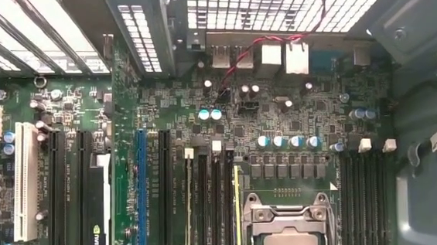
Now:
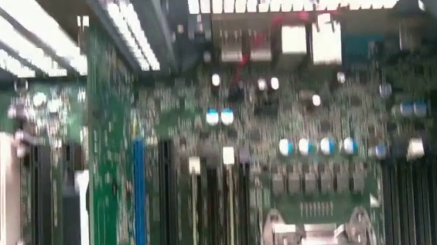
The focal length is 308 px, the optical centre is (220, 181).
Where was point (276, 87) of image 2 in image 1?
[256, 91]
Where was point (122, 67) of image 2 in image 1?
[132, 69]
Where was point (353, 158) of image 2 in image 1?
[317, 152]
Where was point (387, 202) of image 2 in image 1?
[344, 187]
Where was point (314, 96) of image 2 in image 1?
[287, 101]
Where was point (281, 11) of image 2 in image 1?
[262, 30]
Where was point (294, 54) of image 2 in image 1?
[271, 65]
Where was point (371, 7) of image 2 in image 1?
[331, 30]
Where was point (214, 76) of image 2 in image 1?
[206, 81]
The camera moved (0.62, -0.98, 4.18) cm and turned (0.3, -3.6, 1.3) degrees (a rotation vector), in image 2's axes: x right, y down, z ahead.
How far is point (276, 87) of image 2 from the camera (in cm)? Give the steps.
Match in image 1: (256, 91)
Lens distortion: small
With the camera's turn undone = (256, 91) rotated by (-0.3, 3.6, -1.3) degrees = (274, 91)
Parallax in y = 91 − 87 = 4 px, too small to triangulate
Depth by eye ≈ 19.5 cm
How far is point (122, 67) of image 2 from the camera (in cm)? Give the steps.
Match in image 1: (132, 69)
Lens distortion: small
With the camera's turn undone = (132, 69) rotated by (-0.3, 3.6, -1.3) degrees = (150, 74)
Parallax in x = 150 − 122 = 28 px
Pixels from centre = 150 − 220 = -70 px
Depth = (focal length × move right − pixels from centre × move ahead) ÷ parallax = (308 × 0.62 − (-70) × 4.18) ÷ 28 = (190.96 − (-292.6)) ÷ 28 = 483.56 ÷ 28 = 17.3 cm
